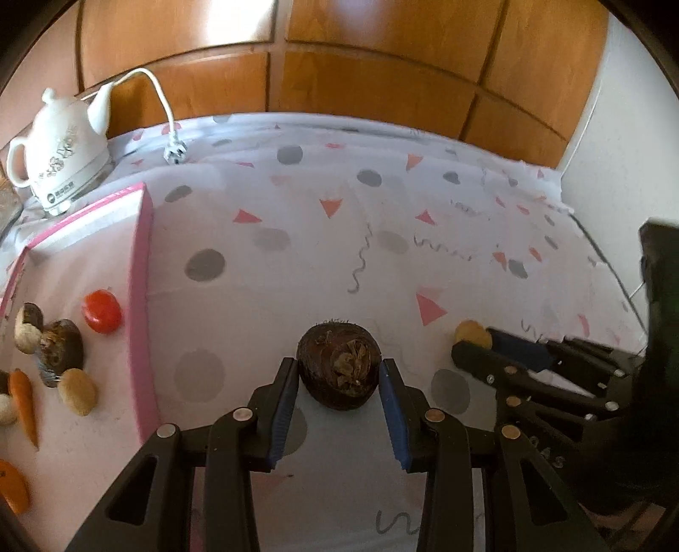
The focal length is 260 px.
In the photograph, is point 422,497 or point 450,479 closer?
point 450,479

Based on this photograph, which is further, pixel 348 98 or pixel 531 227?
pixel 348 98

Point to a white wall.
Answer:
(620, 140)

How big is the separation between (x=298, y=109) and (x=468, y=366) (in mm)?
443

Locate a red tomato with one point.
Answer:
(102, 311)

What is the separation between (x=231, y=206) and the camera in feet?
0.707

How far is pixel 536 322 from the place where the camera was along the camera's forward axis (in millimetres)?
193

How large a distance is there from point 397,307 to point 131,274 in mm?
175

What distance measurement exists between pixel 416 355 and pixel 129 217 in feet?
0.923

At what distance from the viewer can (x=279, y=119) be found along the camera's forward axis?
34.5 centimetres

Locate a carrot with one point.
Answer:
[24,404]

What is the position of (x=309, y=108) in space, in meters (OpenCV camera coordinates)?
(-0.048, -0.317, 0.358)

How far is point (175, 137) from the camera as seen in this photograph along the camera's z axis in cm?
24.4

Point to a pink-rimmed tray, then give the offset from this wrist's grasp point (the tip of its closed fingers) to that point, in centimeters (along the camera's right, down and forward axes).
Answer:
[142,297], offset (-12.4, -3.3, 0.3)

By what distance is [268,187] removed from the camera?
24.4 cm

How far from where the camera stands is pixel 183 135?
30.4cm

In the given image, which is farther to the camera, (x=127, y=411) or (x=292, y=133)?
(x=292, y=133)

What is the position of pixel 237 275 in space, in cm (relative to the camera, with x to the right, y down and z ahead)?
(-6.8, -1.4, 16.9)

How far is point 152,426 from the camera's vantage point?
0.088 meters

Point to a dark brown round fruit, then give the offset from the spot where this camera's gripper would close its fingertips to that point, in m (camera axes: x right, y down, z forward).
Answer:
[338, 365], offset (0.001, -0.004, -0.020)

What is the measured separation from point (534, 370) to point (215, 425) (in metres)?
0.174

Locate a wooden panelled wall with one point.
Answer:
(340, 64)

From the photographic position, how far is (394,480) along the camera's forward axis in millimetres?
106
